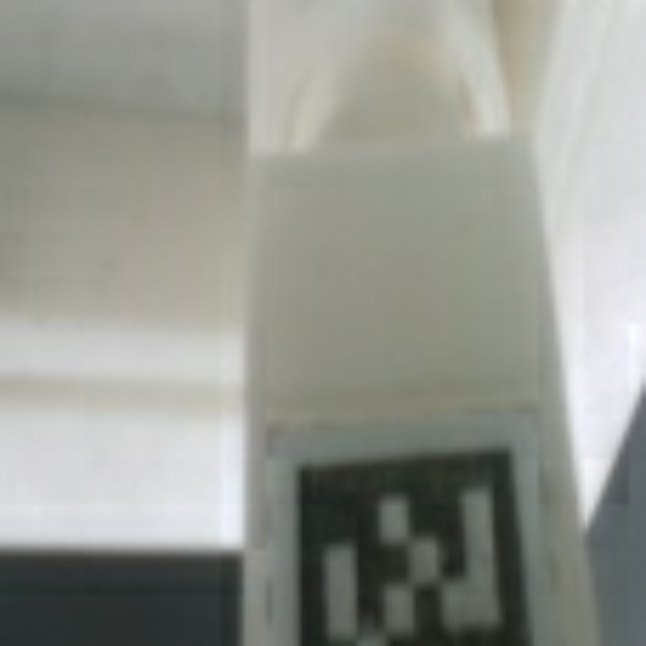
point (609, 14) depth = 0.109 m.
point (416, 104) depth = 0.092 m.
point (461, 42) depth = 0.096 m.
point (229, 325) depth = 0.130 m.
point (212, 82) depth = 0.141 m.
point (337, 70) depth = 0.093 m.
